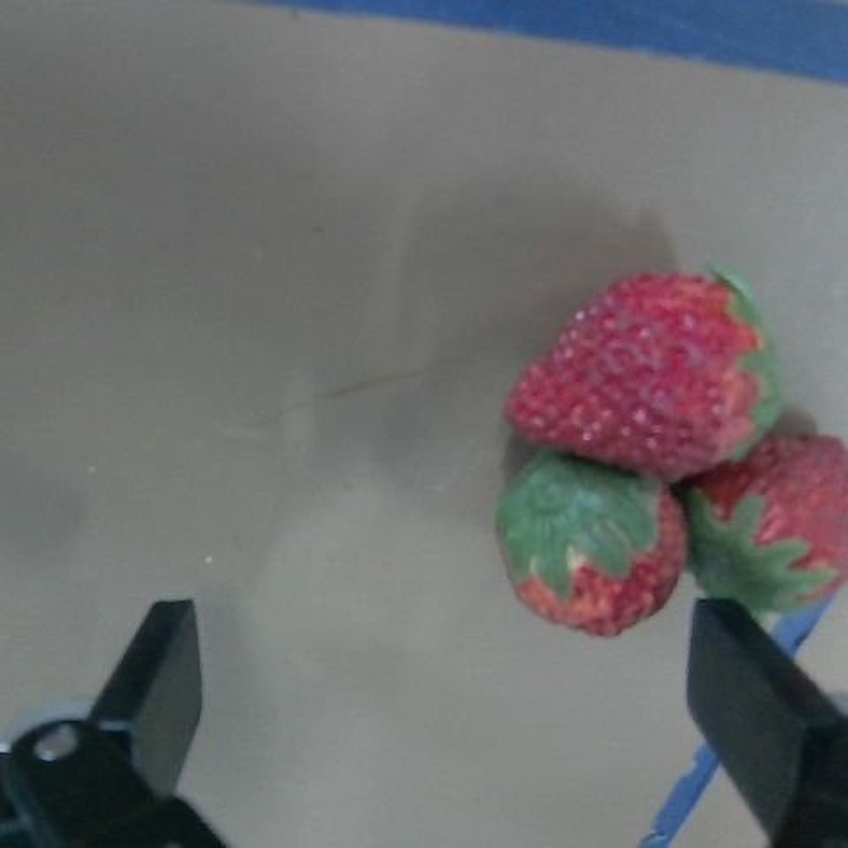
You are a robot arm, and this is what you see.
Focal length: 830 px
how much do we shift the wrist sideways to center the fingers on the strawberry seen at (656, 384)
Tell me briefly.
28 millimeters right or so.
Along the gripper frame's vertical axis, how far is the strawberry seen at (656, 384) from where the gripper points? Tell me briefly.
Nudge it 52 millimeters up.
